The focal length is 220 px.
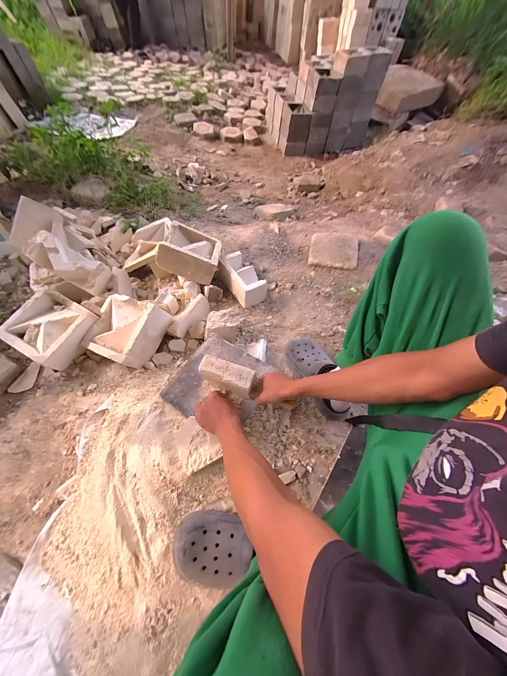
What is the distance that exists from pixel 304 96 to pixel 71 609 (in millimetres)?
3024

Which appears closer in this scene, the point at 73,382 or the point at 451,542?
the point at 451,542

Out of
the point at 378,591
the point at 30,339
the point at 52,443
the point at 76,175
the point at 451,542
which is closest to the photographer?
the point at 378,591

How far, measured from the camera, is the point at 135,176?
1413mm

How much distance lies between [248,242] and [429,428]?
94.5 centimetres

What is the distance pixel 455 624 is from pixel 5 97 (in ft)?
9.802

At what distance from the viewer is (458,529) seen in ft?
0.651

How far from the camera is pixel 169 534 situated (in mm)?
459

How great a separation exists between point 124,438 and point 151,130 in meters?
2.440

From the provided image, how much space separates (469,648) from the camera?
11.3 centimetres

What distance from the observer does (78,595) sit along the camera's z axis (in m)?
0.446

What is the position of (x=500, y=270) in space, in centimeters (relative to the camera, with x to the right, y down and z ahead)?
(105.0, -28.9, 93.4)

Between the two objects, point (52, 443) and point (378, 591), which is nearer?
point (378, 591)

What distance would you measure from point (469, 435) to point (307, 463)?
43.9 centimetres

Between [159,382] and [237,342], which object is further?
[237,342]

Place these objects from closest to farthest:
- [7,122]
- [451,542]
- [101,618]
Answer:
[451,542], [101,618], [7,122]

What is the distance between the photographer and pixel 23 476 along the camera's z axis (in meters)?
0.563

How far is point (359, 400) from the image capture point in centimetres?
39.7

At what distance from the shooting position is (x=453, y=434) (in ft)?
0.816

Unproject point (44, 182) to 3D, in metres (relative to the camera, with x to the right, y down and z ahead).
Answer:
(-1.144, -0.852, 1.202)

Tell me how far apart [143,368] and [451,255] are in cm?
75.6

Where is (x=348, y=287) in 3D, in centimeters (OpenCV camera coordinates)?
(38.5, -20.4, 88.8)

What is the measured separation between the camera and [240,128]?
2.040m
